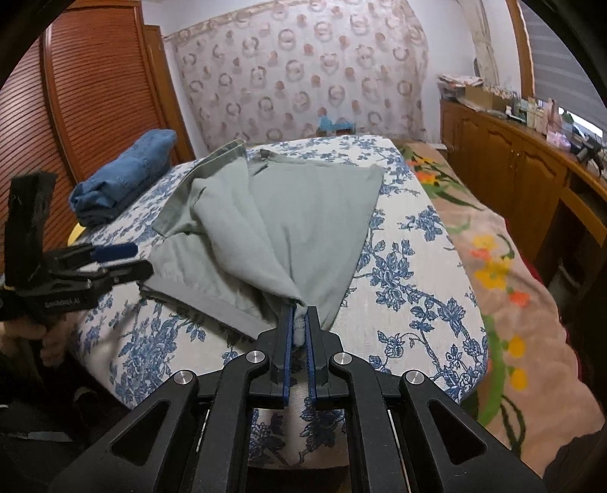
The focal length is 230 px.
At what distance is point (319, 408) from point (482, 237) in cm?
66.2

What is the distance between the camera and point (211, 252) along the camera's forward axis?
20.2 centimetres

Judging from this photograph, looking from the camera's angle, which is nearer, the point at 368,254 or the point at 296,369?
the point at 296,369

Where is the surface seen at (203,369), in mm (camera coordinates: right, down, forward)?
(-60, 76, 127)

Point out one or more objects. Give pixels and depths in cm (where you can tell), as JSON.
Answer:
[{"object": "pants", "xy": [266, 224], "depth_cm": 22.8}, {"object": "wardrobe", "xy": [95, 95]}]

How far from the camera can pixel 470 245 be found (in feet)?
1.585

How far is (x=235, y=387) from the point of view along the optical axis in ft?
0.200

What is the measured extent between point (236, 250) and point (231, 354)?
7.2 centimetres

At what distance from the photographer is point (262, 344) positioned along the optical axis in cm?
8.6

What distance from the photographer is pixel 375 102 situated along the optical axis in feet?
5.386

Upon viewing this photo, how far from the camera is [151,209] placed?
13.36 inches

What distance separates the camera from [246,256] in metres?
0.160

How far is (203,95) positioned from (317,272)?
2407 mm

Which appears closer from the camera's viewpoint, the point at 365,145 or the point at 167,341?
the point at 167,341

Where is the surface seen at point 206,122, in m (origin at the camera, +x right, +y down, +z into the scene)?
(-0.916, -1.296, 1.970)

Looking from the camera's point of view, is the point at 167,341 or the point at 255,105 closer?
the point at 167,341

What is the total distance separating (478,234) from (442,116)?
1755mm

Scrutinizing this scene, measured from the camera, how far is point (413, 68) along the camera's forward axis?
1325mm
